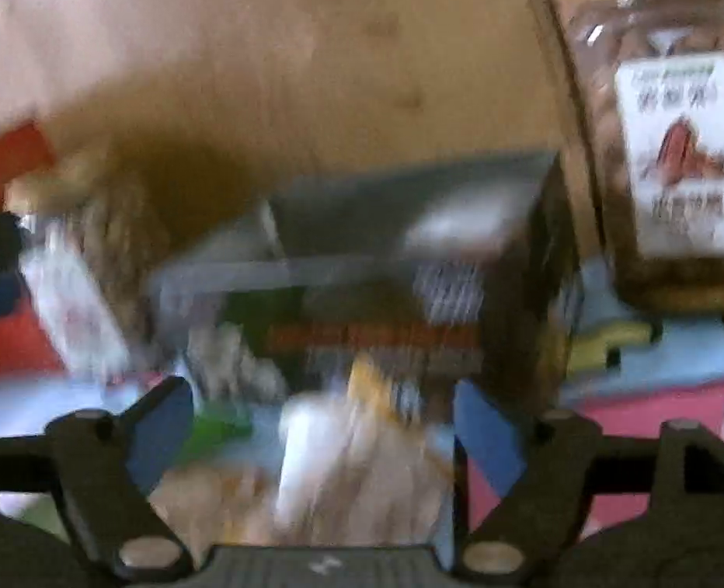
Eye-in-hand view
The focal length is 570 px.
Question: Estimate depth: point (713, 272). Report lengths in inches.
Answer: approx. 9.7 inches

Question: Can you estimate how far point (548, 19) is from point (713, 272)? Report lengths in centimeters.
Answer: approx. 18.0 centimeters

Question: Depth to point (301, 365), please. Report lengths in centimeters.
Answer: approx. 26.2 centimeters

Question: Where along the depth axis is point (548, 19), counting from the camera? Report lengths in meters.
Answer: approx. 0.312 meters

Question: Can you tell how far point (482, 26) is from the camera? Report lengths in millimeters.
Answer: approx. 330 millimeters

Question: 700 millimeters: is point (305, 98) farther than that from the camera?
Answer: no

